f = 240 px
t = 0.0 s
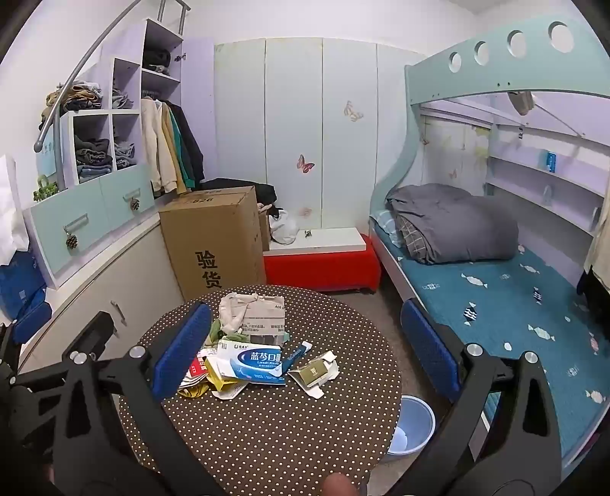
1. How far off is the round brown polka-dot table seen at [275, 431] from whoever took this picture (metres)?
0.267
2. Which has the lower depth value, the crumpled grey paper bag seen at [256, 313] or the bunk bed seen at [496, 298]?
crumpled grey paper bag
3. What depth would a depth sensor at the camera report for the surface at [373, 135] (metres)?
1.551
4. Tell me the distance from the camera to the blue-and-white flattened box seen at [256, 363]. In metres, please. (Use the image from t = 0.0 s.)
0.372
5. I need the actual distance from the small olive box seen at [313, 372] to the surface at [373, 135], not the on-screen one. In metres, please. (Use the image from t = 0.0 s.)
1.609
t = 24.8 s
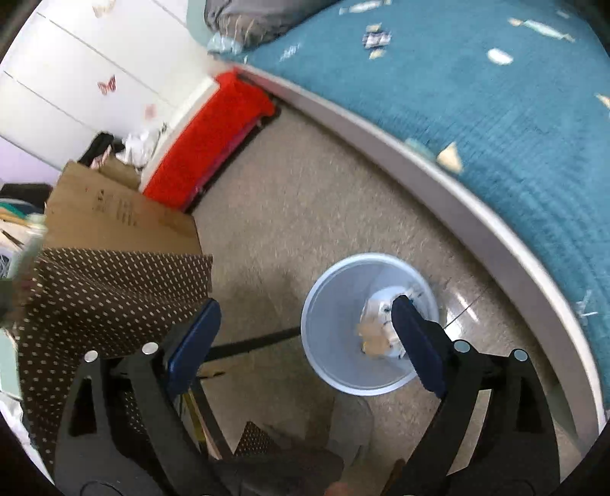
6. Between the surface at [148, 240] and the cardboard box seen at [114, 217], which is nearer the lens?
cardboard box seen at [114, 217]
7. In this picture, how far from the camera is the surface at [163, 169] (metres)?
1.004
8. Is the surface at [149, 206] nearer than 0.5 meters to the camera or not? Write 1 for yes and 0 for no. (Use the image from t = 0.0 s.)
0
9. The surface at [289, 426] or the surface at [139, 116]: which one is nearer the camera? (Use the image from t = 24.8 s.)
surface at [289, 426]
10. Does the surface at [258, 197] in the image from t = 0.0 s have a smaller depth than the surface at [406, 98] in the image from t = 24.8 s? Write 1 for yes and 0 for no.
0
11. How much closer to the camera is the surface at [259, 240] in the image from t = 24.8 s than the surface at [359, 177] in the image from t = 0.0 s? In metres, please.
0.749
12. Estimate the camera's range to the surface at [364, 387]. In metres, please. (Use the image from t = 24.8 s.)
0.326
